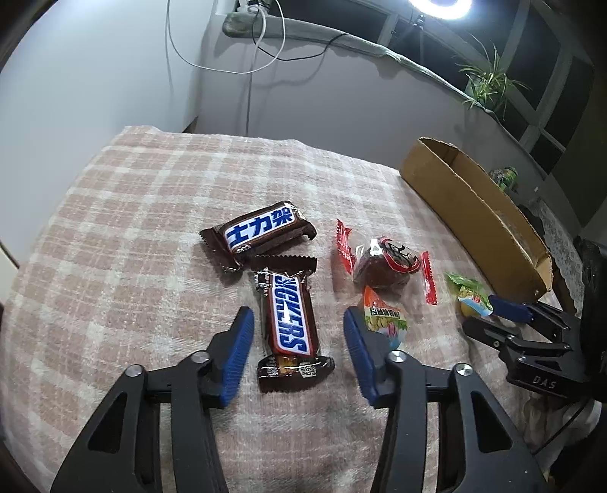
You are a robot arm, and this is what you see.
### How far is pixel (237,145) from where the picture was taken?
0.236 metres.

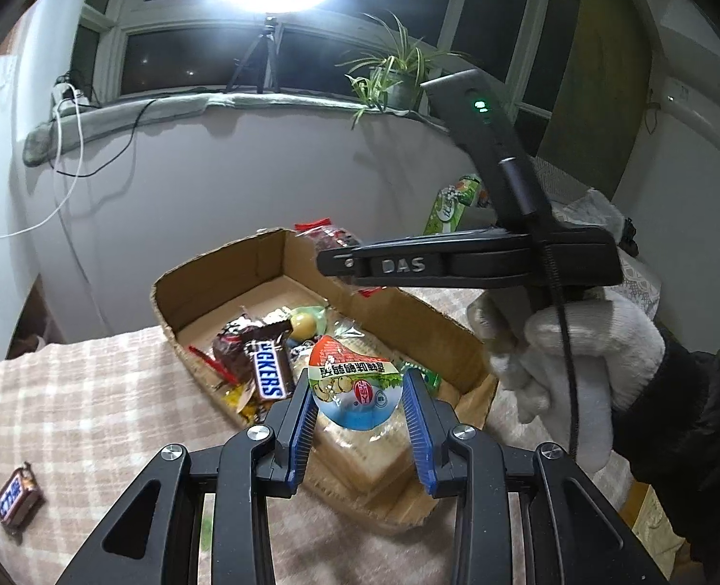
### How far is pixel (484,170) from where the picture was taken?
0.108 metres.

